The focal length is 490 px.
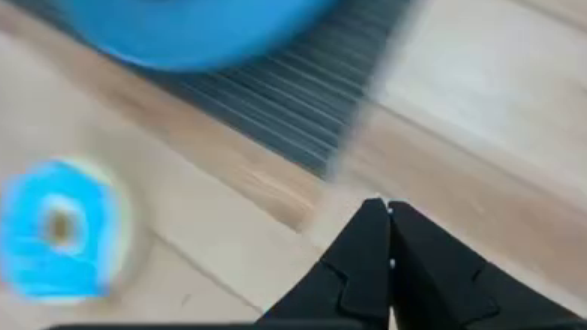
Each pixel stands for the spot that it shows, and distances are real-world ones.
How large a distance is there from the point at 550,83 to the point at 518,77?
0.048ft

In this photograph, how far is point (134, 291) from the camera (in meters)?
0.287

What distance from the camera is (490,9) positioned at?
23.4 centimetres

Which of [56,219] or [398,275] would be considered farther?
[56,219]

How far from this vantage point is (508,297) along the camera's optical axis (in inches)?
2.46

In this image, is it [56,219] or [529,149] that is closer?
[529,149]

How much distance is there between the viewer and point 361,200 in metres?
0.247

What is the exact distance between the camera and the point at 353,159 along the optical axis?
0.250m

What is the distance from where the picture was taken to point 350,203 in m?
0.248

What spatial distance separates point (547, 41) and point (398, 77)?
0.074 metres

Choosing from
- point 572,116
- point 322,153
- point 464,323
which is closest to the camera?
point 464,323

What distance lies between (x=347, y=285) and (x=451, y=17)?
0.209 metres

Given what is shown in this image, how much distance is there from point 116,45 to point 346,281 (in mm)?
244

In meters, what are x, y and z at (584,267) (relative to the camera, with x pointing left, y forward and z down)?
(-0.129, 0.207, 0.046)

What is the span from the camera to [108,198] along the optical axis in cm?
26.9

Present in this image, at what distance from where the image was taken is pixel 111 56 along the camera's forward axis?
313 millimetres

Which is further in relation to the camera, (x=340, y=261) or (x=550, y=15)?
(x=550, y=15)

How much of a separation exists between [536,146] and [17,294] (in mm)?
308

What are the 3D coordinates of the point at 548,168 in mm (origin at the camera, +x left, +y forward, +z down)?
(-118, 217, 2)

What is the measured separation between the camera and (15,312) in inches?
12.37

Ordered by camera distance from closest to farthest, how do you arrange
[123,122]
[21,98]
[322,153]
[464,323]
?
[464,323] < [322,153] < [123,122] < [21,98]

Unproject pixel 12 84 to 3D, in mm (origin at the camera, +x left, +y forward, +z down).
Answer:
(185, 339, -54)

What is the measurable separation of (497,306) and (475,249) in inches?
6.94
